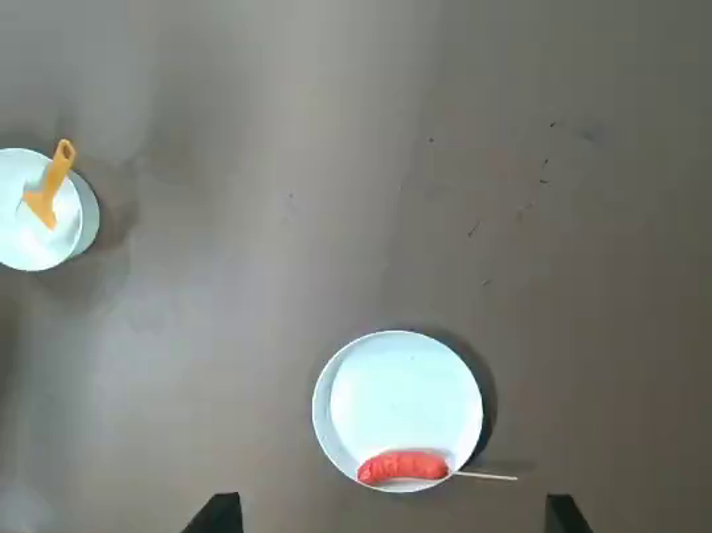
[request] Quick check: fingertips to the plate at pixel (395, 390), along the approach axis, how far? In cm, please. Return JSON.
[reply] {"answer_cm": 40.0}
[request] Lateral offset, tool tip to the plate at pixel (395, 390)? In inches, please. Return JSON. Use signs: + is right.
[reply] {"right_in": -1.0}
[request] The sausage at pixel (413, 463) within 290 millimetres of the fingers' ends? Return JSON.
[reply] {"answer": false}
